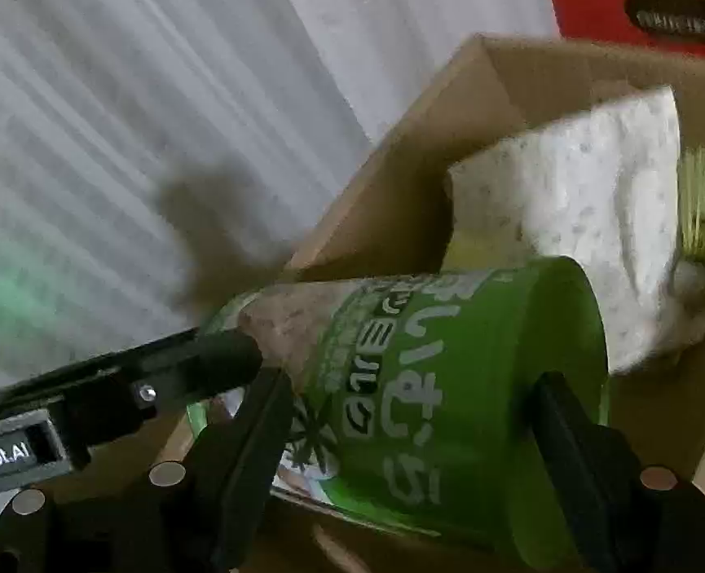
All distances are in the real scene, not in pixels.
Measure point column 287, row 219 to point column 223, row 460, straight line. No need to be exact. 41 cm
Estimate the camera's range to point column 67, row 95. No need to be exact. 31 cm
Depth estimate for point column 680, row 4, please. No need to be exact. 37 cm
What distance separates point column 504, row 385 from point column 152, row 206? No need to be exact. 38 cm
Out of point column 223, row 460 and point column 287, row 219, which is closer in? point column 223, row 460
